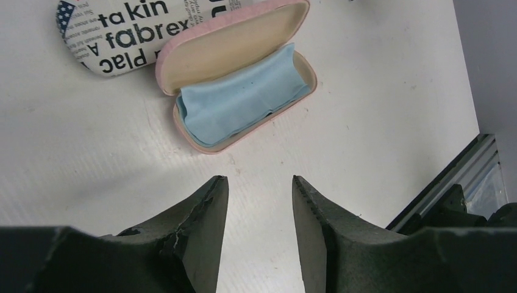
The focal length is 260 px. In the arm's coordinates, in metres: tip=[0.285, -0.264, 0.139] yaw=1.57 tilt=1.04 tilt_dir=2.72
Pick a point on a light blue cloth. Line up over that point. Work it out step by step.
Light blue cloth: pixel (225, 104)
Spot straight below the gripper: (194, 177)
Error right in the image ≈ 0.023 m
Error up in the image ≈ 0.070 m
Image right, in the arm's axes = (cos(yaw), sin(yaw)) = (cos(1.57), sin(1.57)) = (0.001, 1.000)
Image up, in the arm's axes = (-sin(yaw), cos(yaw)) = (-1.000, 0.001)
Move = error right × image right + error up × image up = 0.023 × (0.001, 1.000) + 0.070 × (-1.000, 0.001) = (-0.070, 0.023) m
Target = tip + move = (0.285, -0.264) + (-0.070, 0.023) = (0.215, -0.241) m
Distance to move = √((-0.070)² + 0.023²) = 0.074 m
Lined up before the move (within 0.02 m)? 0.074 ≥ 0.02, so no
